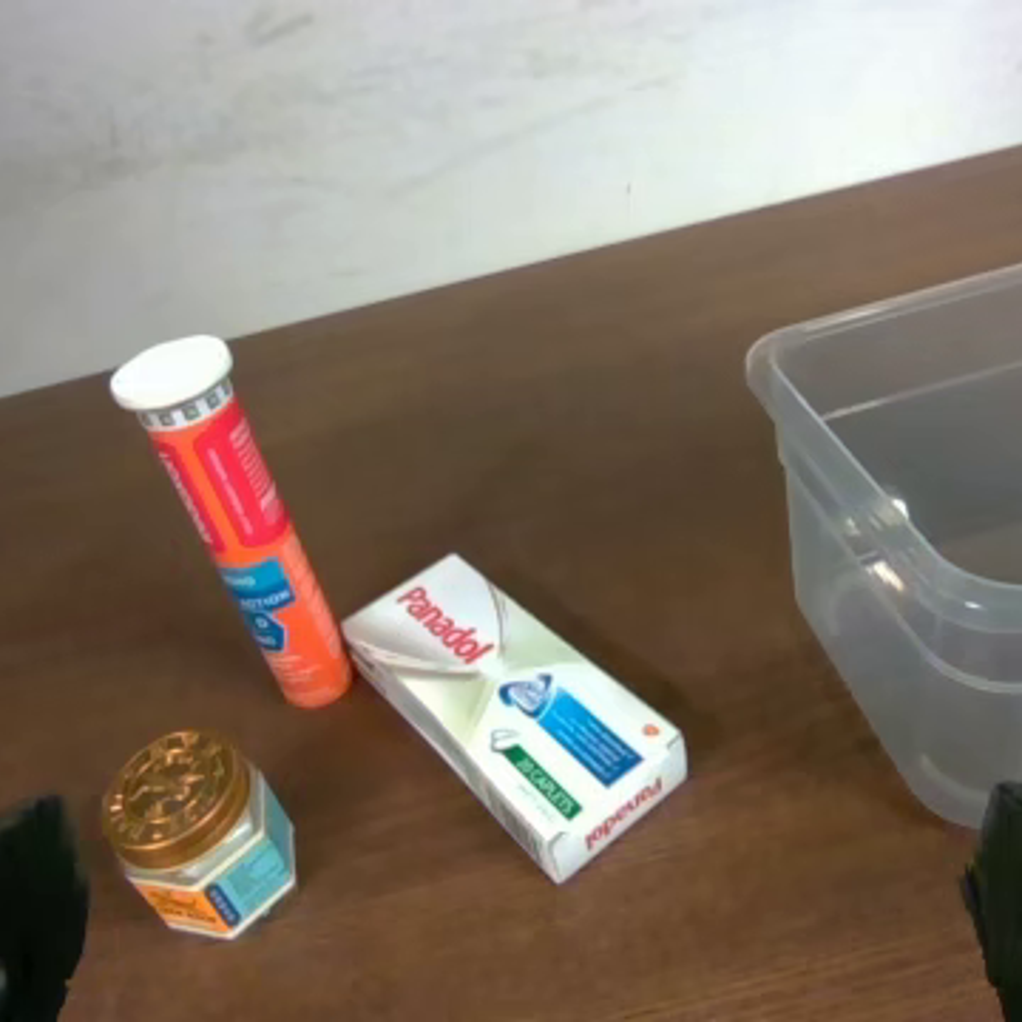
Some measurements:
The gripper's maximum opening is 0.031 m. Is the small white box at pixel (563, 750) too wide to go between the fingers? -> yes
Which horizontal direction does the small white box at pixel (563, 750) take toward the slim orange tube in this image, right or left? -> left
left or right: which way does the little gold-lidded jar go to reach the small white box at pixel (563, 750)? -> right
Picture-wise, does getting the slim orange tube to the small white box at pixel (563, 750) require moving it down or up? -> down
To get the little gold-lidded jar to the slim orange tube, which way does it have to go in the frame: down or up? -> up
